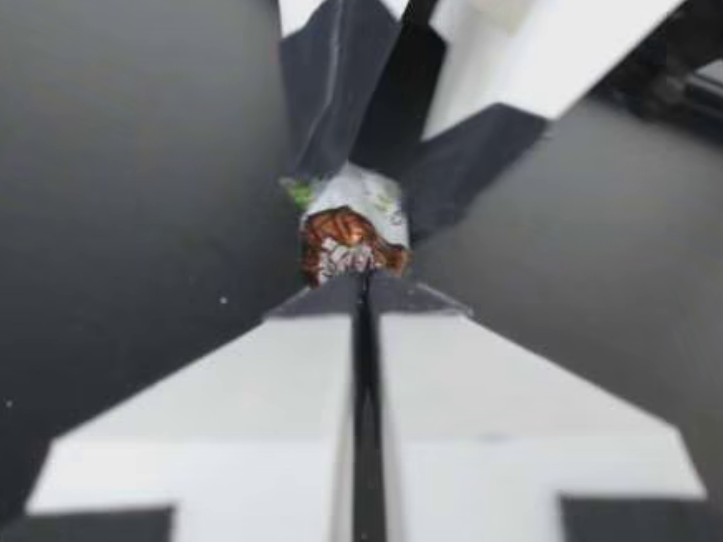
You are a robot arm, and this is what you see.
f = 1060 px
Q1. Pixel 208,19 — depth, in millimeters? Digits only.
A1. 541

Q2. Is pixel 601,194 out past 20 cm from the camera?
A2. Yes.

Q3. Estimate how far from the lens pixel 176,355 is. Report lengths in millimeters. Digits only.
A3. 387

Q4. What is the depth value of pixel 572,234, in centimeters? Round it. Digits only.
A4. 51

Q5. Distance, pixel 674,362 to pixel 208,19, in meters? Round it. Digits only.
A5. 0.29

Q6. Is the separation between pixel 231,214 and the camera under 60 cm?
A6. Yes.

